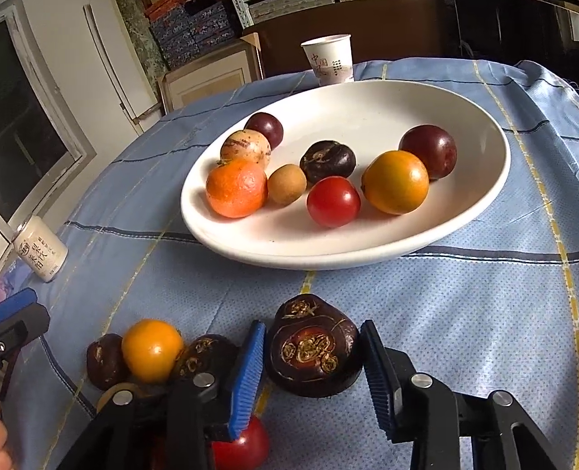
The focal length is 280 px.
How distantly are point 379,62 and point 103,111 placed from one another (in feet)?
4.507

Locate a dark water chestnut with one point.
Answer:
(312, 356)

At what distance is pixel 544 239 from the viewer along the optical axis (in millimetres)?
120

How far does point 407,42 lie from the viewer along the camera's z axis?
86.2 cm

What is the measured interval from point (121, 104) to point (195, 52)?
0.488m

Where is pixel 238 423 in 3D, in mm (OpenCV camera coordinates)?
(-16, 53, 66)

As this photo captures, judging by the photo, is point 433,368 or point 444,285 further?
point 444,285

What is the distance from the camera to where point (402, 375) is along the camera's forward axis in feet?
0.244

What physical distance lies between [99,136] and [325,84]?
1312 millimetres

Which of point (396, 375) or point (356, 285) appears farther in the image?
point (356, 285)

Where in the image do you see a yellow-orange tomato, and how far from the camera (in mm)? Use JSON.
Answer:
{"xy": [152, 349], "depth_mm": 124}

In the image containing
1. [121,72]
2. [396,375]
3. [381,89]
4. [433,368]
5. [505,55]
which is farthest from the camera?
[121,72]

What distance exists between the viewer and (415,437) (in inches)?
2.28

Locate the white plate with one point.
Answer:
(358, 247)

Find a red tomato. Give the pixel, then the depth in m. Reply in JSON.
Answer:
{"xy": [333, 200], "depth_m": 0.154}

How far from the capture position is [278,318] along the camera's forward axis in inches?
4.78

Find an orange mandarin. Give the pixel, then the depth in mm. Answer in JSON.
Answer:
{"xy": [236, 188], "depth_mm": 184}

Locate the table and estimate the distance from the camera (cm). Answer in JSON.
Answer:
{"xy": [540, 311], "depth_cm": 9.6}

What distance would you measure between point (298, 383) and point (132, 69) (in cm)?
172.9

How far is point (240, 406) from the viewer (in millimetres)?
71

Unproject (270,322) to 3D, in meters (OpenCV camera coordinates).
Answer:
(-0.011, 0.048, 0.149)

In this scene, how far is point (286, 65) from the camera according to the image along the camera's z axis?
1119 mm

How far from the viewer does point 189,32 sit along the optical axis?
46.53 inches
